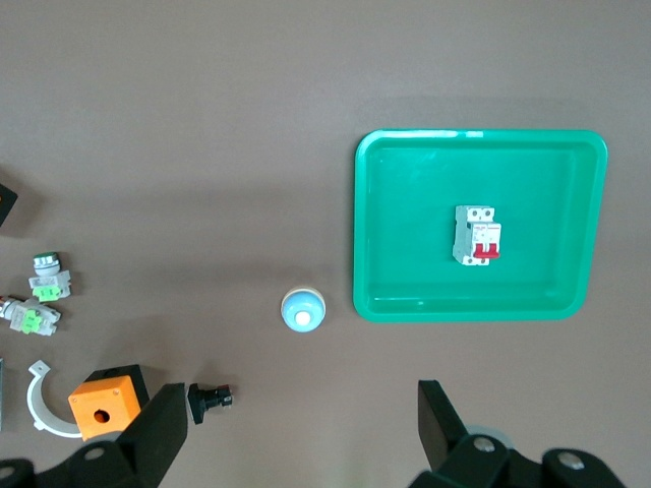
Prompt: Can I get the width of the green tray?
1) 33.0 centimetres
2) 49.5 centimetres
Response: 1

Prompt: Depth reading at the green tray?
1) 13.5 centimetres
2) 108.1 centimetres
3) 27.0 centimetres
4) 54.0 centimetres
Response: 4

